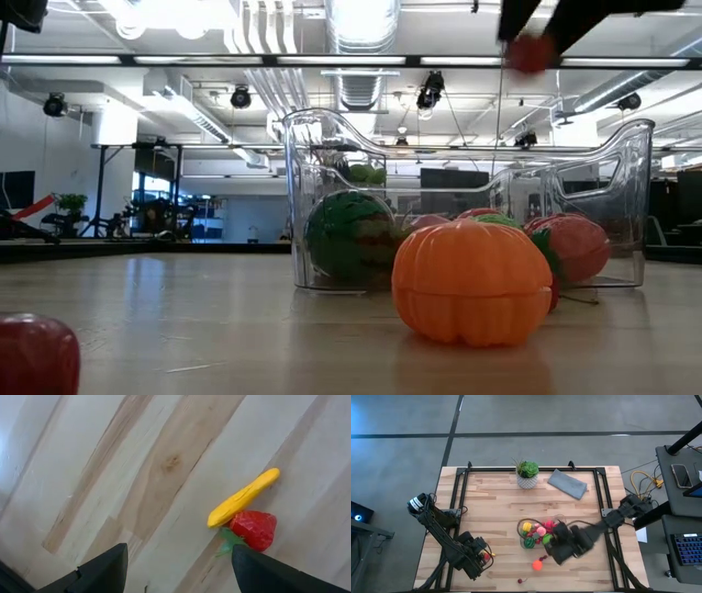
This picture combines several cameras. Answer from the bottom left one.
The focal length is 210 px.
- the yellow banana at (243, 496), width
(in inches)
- 0.5 in.
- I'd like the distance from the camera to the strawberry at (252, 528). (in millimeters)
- 151 mm.
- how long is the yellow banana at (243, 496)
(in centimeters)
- 6.7 cm.
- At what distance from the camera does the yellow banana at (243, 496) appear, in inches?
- 6.4 in.
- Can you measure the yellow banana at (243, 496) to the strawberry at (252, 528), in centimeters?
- 2.7 cm.
